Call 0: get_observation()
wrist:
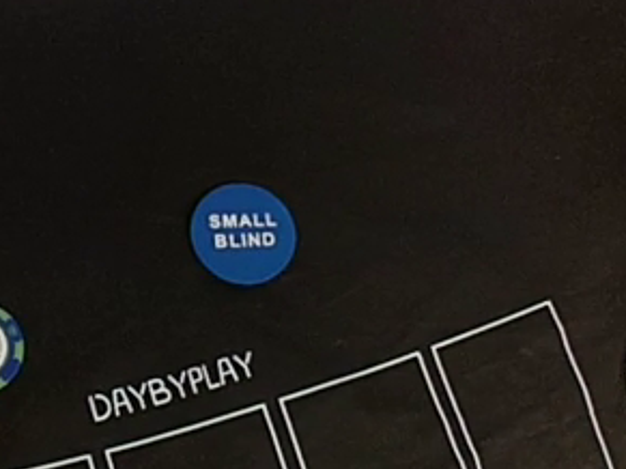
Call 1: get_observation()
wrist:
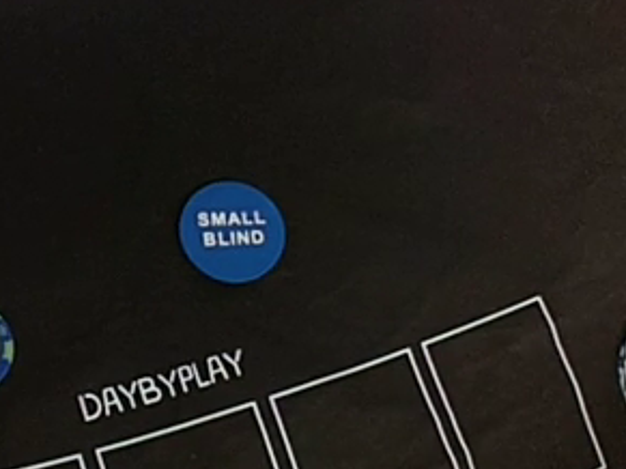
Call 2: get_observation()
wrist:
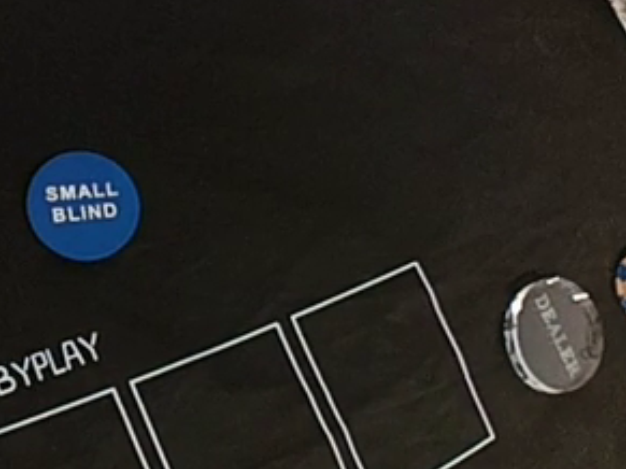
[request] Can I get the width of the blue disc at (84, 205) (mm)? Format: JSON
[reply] {"result_mm": 49}
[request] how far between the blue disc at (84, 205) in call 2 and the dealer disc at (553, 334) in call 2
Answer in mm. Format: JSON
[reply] {"result_mm": 239}
